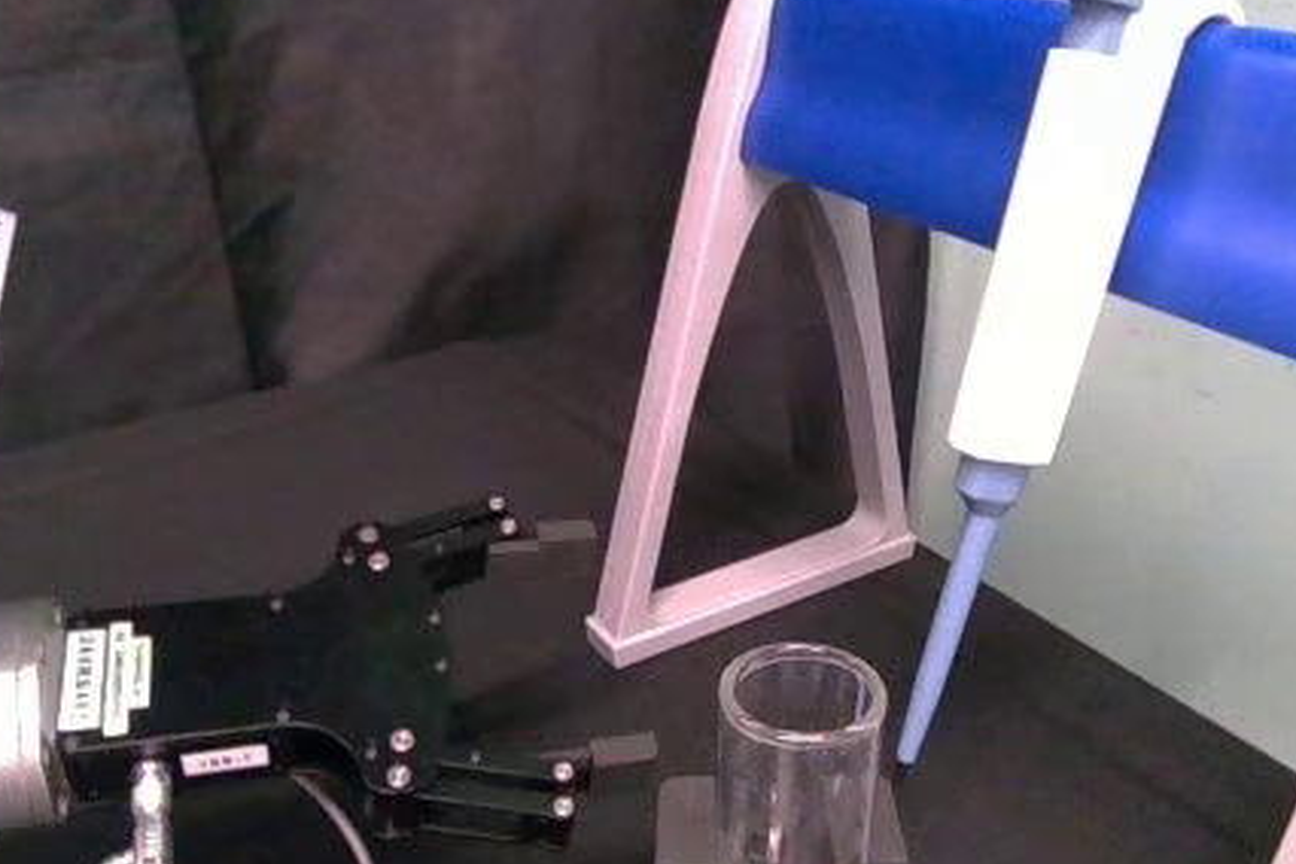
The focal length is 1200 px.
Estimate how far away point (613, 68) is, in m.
0.766
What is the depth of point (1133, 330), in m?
0.792
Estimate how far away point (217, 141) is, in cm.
66.4
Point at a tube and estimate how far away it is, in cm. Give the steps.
Location: (801, 710)
Endpoints: (720, 848), (866, 853)
Size in pixels = √((866 - 720)² + (853 - 848)²) = 146 px
True size ≈ 1.7 cm
Depth = focal length × true size / size in pixels = 1200 × 1.7 / 146 = 14.0 cm
